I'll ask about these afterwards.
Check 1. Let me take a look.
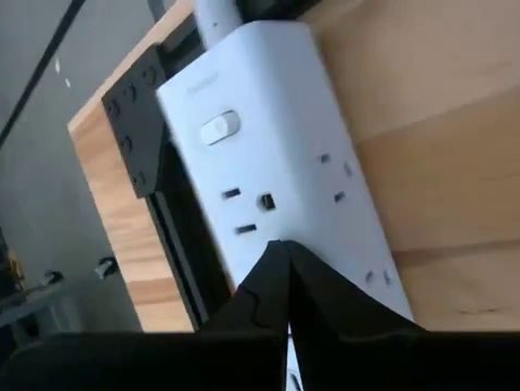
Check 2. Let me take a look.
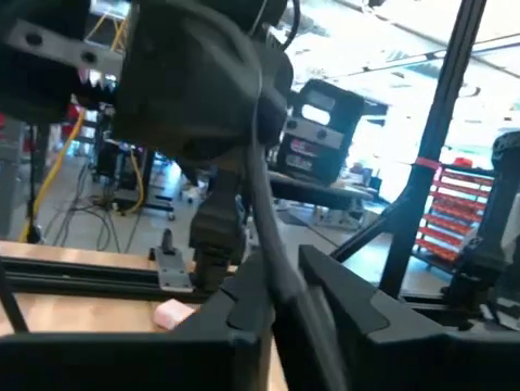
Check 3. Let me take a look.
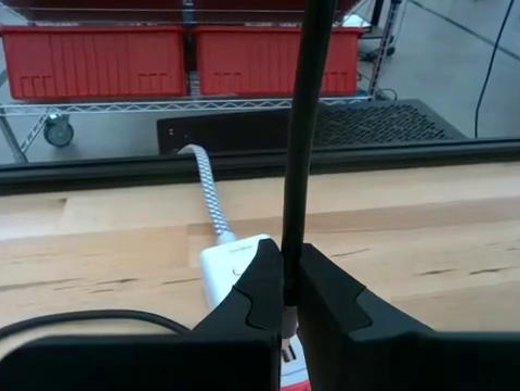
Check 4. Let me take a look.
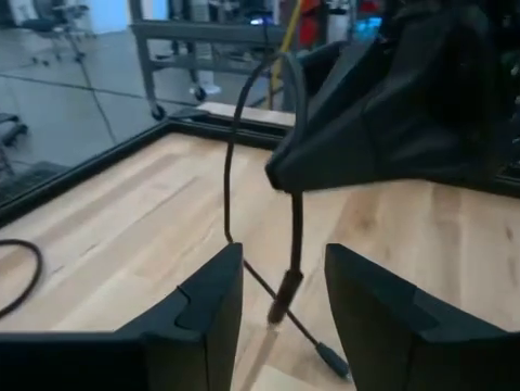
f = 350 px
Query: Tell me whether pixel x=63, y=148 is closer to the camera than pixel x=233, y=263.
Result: Nope.
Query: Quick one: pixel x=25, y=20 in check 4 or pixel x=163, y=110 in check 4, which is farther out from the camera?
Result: Pixel x=25, y=20 in check 4.
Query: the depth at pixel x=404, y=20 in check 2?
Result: ~409.2 cm.
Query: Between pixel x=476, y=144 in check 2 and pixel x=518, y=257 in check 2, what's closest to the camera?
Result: Pixel x=518, y=257 in check 2.
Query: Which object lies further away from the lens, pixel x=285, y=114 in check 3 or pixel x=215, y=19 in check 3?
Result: Pixel x=215, y=19 in check 3.
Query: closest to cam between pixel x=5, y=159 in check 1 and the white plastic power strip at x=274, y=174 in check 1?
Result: The white plastic power strip at x=274, y=174 in check 1.
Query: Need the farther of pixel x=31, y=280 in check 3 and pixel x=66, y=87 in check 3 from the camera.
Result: Pixel x=66, y=87 in check 3.
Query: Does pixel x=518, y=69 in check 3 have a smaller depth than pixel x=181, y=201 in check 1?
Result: Nope.
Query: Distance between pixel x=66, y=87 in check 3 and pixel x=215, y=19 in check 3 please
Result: ~52.8 cm.
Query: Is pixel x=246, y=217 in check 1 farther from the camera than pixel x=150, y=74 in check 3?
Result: Nope.
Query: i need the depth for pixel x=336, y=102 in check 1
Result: ~11.9 cm.
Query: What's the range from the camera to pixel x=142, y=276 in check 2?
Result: ~56.8 cm.
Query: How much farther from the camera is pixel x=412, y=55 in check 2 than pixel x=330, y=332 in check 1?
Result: 432.0 cm.
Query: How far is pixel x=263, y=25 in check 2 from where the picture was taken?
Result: ~19.3 cm.
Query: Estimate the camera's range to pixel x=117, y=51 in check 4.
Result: ~494.3 cm.
